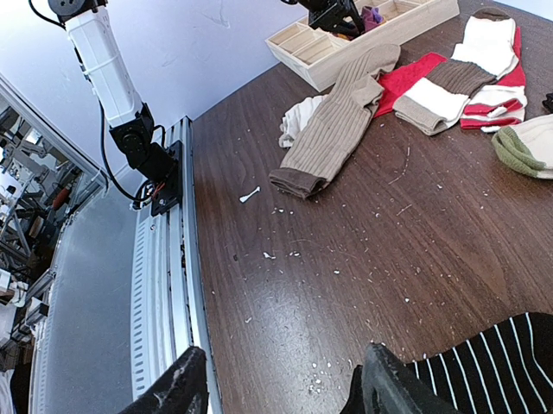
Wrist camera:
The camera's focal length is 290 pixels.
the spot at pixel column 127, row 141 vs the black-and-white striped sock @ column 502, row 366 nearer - the black-and-white striped sock @ column 502, row 366
